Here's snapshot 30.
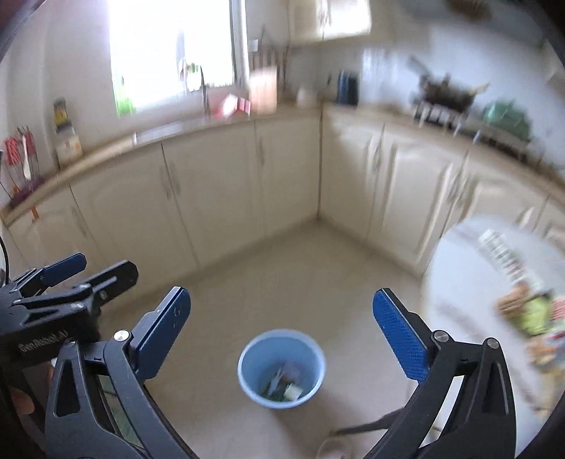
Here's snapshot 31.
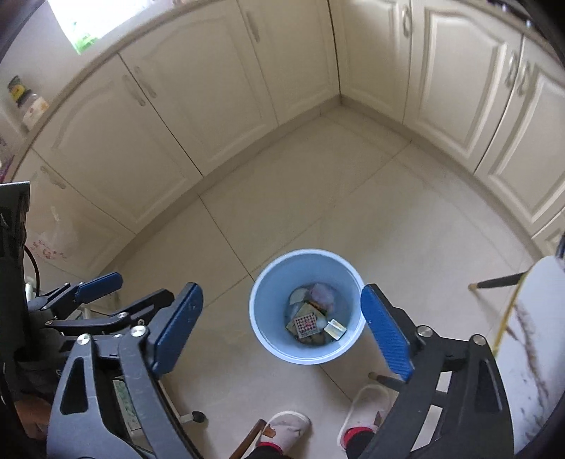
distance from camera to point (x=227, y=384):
52.0 centimetres.
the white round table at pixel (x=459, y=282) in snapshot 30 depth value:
18.1 centimetres.
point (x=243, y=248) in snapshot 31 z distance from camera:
74.4 centimetres.
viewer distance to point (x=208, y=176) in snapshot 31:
90.0 centimetres.
